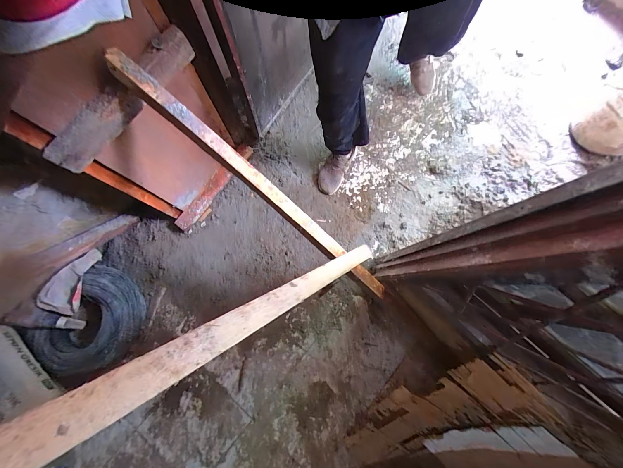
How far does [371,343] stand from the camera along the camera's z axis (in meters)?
1.019

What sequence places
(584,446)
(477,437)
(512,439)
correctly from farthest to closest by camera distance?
(477,437) > (512,439) > (584,446)

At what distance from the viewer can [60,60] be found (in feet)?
1.568

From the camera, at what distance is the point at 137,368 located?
0.196 metres

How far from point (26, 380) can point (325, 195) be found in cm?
121.1

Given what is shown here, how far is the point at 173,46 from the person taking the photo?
1.962 feet

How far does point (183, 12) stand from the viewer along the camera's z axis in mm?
688

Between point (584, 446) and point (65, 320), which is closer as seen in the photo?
point (584, 446)

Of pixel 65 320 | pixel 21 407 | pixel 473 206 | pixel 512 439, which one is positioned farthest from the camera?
pixel 473 206

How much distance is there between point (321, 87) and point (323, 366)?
37.36 inches

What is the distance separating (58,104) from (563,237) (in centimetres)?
80.7

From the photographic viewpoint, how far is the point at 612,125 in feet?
3.399

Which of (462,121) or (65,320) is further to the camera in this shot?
(462,121)

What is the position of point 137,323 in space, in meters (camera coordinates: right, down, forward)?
(-0.664, 0.343, 1.004)

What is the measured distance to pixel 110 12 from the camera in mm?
225

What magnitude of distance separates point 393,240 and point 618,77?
1347mm

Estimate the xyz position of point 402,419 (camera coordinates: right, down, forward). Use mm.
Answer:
(280, 570, 808)

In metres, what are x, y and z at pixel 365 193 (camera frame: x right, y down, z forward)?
(0.242, -0.182, 1.174)

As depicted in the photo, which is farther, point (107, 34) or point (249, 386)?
point (249, 386)

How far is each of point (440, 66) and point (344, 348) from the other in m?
1.371

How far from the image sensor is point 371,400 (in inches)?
38.56

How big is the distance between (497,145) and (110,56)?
1425 millimetres

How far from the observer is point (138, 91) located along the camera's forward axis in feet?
1.770
